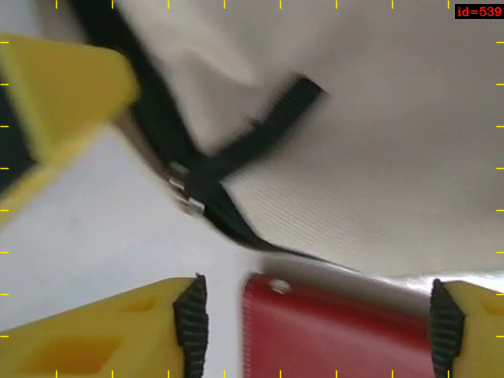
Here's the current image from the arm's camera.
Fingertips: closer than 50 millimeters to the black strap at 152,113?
Nope.
